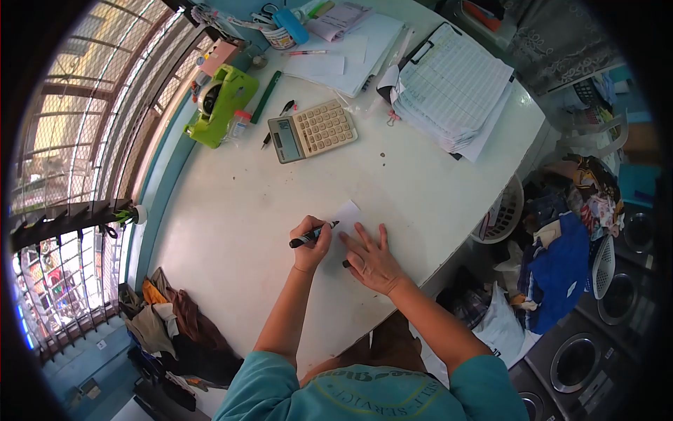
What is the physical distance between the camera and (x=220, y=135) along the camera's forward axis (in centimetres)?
42.4

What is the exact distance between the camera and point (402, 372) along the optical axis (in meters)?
0.287

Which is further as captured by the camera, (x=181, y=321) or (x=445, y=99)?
(x=181, y=321)

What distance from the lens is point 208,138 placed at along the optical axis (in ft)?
1.386

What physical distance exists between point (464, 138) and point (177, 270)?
2.946 ft

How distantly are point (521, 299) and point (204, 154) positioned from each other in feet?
4.435

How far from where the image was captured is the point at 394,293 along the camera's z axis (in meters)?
0.419

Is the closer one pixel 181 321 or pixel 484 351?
pixel 484 351

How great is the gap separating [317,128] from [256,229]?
0.278 m

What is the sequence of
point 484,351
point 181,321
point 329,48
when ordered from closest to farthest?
point 484,351
point 329,48
point 181,321

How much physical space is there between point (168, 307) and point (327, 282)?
0.625m

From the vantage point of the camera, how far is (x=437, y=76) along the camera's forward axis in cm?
36.8

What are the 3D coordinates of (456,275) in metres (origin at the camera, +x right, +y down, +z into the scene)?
(0.590, 0.247, 0.961)

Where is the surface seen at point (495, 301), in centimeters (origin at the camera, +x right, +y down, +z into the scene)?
(67.1, 32.1, 70.7)

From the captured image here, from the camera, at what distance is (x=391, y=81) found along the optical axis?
1.158 feet

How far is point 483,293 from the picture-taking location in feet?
2.533

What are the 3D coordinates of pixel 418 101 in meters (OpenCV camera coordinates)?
(0.169, -0.273, 0.386)

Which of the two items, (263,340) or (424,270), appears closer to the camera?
(263,340)

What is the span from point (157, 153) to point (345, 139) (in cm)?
53.1

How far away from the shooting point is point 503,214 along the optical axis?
831 mm

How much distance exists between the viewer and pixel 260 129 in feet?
1.474

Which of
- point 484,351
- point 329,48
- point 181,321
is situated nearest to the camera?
point 484,351

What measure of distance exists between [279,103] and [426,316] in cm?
54.9
